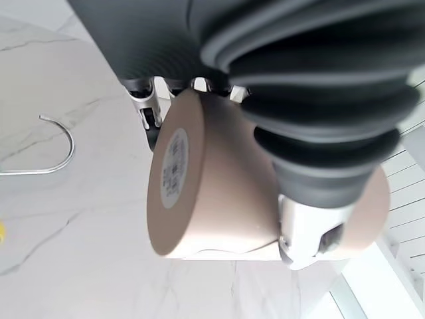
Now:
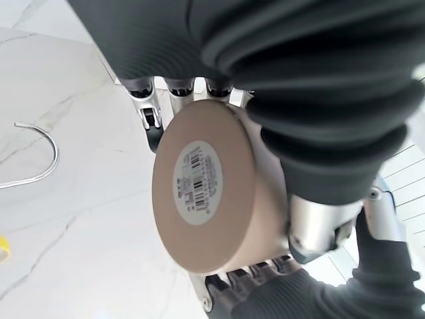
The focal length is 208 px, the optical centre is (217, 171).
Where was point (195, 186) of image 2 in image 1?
moved
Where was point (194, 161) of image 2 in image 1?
moved
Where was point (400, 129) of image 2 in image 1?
on the gripper
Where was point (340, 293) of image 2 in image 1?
out of view
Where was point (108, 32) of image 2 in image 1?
on the gripper
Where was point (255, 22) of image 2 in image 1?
on the gripper
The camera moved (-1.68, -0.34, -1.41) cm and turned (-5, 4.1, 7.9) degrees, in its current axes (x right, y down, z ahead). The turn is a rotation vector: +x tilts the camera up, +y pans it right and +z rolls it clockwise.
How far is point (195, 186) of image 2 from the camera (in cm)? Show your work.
In image 1: it moved, so can't triangulate
Depth by eye ≈ 11.2 cm
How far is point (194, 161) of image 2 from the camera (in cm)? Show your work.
In image 1: it moved, so can't triangulate
Depth by eye ≈ 11.4 cm
